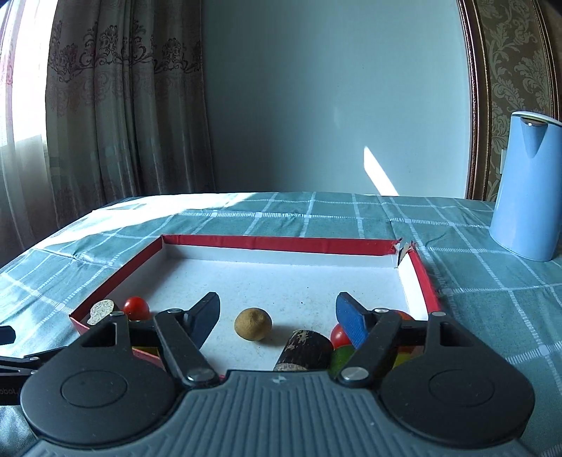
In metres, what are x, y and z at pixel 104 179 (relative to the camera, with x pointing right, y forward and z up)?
(-0.647, 0.809, 0.207)

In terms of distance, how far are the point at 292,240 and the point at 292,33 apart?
1.048 m

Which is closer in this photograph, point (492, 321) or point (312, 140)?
point (492, 321)

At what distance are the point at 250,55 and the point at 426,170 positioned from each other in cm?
91.3

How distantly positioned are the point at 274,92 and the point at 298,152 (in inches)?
11.61

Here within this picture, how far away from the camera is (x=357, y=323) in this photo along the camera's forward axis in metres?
0.101

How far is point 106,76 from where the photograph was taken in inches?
25.78

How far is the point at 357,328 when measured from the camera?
0.332 feet

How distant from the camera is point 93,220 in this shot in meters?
0.521

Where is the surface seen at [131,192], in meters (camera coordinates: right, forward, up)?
(-0.575, 0.908, 0.168)

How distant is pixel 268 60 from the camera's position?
3.224 feet

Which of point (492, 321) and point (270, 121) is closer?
point (492, 321)

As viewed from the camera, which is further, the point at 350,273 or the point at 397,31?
the point at 397,31

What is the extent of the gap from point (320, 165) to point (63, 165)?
102.4 cm

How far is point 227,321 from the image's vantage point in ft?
0.752

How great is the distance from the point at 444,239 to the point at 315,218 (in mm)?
221

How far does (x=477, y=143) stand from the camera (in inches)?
25.90

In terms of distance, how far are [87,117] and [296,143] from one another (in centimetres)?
86.4

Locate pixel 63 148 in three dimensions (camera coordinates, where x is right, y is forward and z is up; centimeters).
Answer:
(-77.0, 66.6, 31.0)

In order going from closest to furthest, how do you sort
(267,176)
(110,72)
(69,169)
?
(110,72) → (69,169) → (267,176)

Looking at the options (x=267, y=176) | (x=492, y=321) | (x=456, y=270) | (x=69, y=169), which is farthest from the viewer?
(x=267, y=176)

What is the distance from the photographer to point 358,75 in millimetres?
852

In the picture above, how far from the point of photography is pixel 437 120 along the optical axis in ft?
2.532
